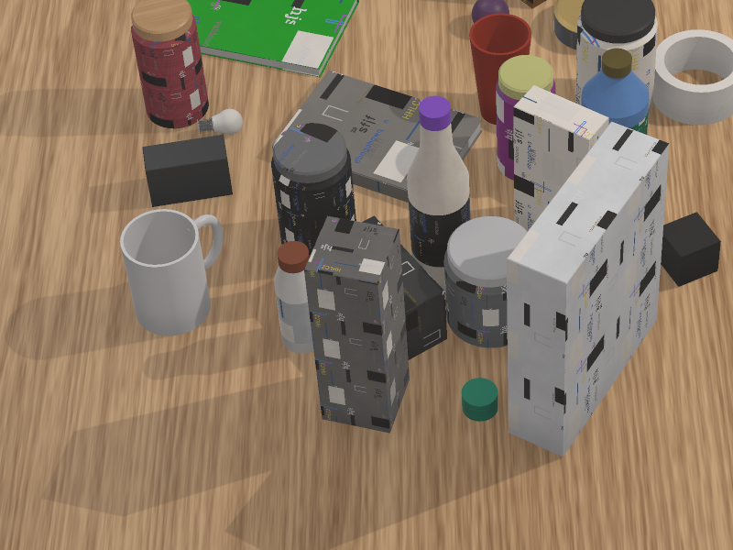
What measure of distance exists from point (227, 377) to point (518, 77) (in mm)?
421

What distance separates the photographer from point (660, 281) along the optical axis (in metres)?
2.082

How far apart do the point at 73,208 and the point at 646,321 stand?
2.035ft

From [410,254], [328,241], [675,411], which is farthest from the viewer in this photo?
[410,254]

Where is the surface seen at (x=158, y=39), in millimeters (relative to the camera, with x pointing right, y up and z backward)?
(-217, 246, -2168)

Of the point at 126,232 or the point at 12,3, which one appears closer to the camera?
the point at 126,232

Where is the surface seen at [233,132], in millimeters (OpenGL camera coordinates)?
(-144, 154, -2246)

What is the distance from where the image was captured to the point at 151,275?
6.579ft

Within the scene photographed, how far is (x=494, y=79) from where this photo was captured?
218.6cm

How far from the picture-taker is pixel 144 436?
1.990m

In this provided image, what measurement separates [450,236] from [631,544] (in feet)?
1.170

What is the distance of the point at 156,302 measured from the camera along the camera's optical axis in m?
2.035

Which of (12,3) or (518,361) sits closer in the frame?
(518,361)

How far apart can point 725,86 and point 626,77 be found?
173mm

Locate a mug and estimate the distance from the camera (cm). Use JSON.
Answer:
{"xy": [175, 283], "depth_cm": 201.8}

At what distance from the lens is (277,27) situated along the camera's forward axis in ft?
7.709

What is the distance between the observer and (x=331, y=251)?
6.042ft

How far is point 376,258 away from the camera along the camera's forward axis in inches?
72.16
